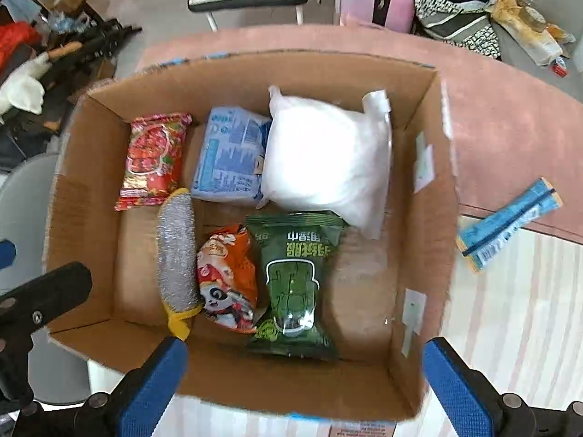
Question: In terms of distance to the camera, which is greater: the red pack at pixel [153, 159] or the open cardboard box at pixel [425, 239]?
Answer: the red pack

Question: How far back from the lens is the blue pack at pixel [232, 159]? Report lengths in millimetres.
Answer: 249 millimetres

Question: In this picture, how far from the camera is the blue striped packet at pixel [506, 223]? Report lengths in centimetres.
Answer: 23.4 centimetres

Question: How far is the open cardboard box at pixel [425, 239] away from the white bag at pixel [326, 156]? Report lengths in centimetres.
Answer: 9.6 centimetres

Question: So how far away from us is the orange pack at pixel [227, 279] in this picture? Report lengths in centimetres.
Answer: 22.6 centimetres

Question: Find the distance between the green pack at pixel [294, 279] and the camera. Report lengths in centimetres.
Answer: 22.4 centimetres

